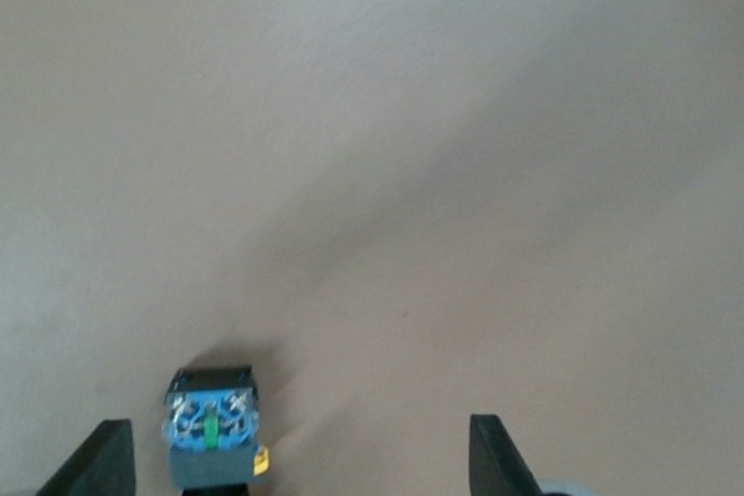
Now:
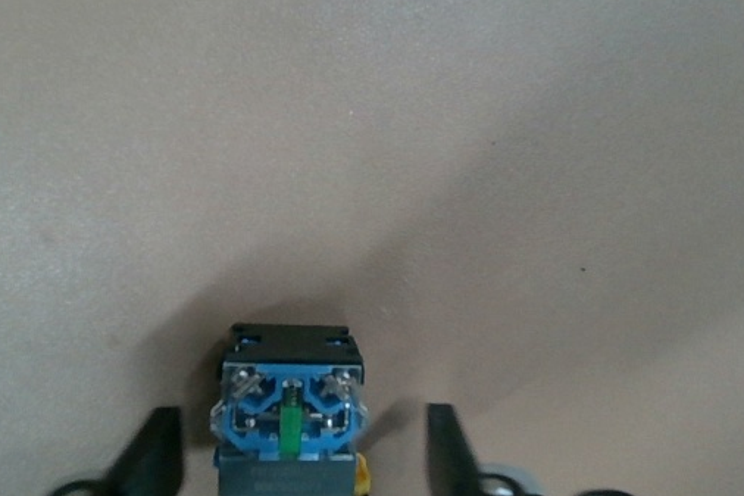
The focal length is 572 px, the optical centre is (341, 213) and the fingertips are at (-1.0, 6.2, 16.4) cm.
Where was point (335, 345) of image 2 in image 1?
[240, 376]
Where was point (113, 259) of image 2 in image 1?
[95, 336]
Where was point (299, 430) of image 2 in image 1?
[216, 433]
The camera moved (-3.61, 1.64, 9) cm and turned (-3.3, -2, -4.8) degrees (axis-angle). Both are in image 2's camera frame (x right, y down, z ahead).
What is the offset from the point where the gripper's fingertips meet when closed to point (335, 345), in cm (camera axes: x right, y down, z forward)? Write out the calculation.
In image 1: (240, 376)
Lens distortion: small
With the camera's turn undone = (240, 376) rotated by (3.3, 2, 4.8) degrees = (250, 332)
Shift in x = 250 - 335 = -85 px
Pixels from centre = 250 - 341 = -91 px
Depth = (focal length × move right - pixels from centre × move ahead) / shift = (572 × (-3.61) - (-91) × 9) / (-85) = (-2064.92 - (-819)) / (-85) = -1245.92 / (-85) = 14.7 cm
Right of the camera = (x - centre x) × depth / focal length = (335 - 341) × 14.7 / 572 = -0.2 cm
Down from the camera = (y - centre y) × depth / focal length = (345 - 213) × 14.7 / 572 = 3.4 cm
From the fingertips = (right, down, depth) - fingertips = (-0.2, 3.4, 14.7) - (-1.0, 6.2, 16.4) = (0.8, -2.8, -1.7) cm
Is that point where the fingertips would close? no
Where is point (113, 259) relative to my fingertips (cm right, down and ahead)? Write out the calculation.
In image 1: (95, 336)
Lens distortion: small
With the camera's turn undone = (95, 336) rotated by (3.3, 2, 4.8) degrees = (113, 281)
Shift in y = 281 - 259 = 22 px
Pixels from centre = 281 - 213 = 68 px
Depth = (focal length × move down - pixels from centre × move ahead) / shift = (572 × 1.64 - 68 × 9) / 22 = (938.08 - 612) / 22 = 326.08 / 22 = 14.8 cm
Right of the camera = (x - centre x) × depth / focal length = (113 - 341) × 14.8 / 572 = -5.9 cm
Down from the camera = (y - centre y) × depth / focal length = (259 - 213) × 14.8 / 572 = 1.2 cm
From the fingertips = (right, down, depth) - fingertips = (-5.9, 1.2, 14.8) - (-1.0, 6.2, 16.4) = (-4.9, -5.0, -1.6) cm
Is that point where the fingertips would close? no
